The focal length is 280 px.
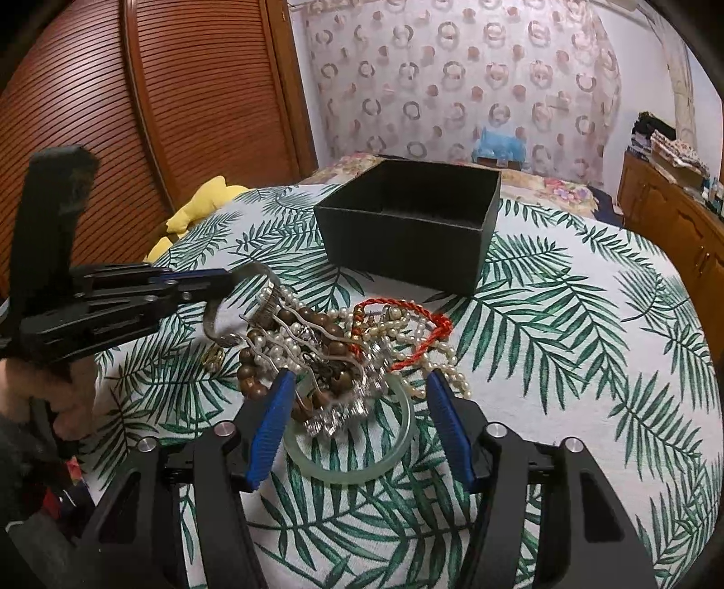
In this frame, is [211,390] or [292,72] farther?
[292,72]

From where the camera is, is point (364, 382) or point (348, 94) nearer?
point (364, 382)

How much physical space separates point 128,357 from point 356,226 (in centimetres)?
25.2

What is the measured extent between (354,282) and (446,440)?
156mm

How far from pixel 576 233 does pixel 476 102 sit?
187.5 cm

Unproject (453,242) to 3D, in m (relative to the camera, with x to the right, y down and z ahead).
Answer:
(0.058, -0.040, 0.165)

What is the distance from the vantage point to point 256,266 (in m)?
0.18

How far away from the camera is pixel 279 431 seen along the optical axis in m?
0.09

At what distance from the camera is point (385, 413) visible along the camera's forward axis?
0.468 feet

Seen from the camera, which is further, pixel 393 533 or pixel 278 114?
pixel 278 114

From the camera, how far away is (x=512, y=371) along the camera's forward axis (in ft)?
0.47

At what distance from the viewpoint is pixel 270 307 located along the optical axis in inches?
6.13

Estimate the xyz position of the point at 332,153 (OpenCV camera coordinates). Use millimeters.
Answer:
(-245, -1339, 2187)

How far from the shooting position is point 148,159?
2.097 feet

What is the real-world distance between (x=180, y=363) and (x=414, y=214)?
273mm

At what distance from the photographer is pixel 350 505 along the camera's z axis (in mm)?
109

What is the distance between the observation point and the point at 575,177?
1.37 meters
